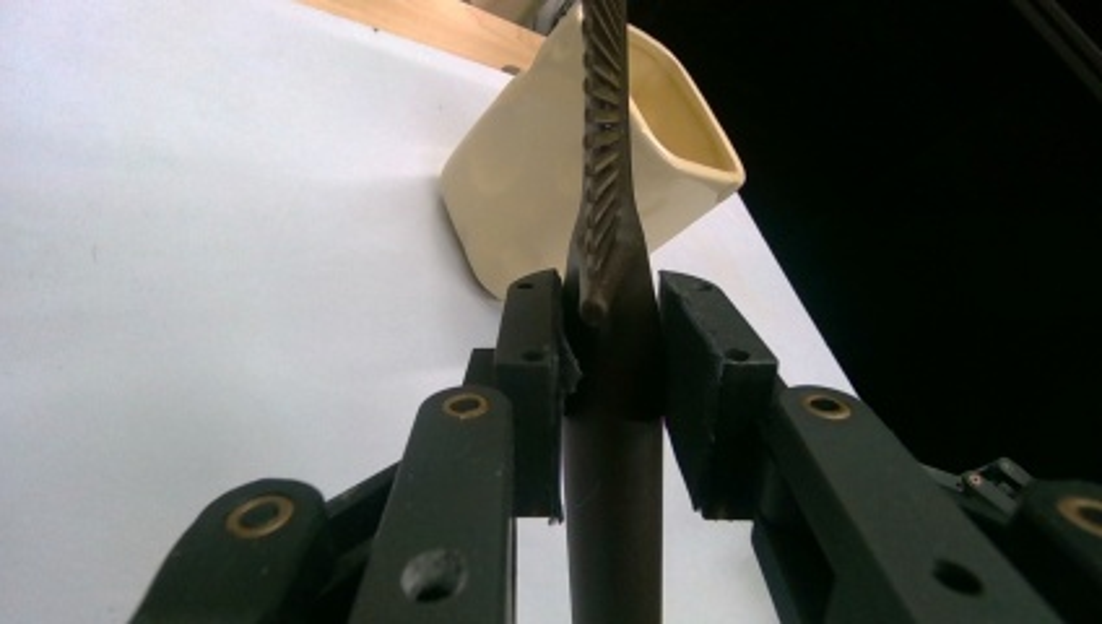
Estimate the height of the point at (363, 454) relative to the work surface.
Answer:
0.0 centimeters.
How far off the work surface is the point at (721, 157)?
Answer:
10.7 centimeters.
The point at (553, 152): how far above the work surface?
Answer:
7.5 centimeters.
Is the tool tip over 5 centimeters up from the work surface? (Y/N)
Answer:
Y.
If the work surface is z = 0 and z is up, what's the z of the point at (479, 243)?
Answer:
1.9 centimeters.
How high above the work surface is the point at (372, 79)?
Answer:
0.0 centimeters.
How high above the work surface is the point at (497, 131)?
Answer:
5.5 centimeters.
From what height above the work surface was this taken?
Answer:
18.2 centimeters.
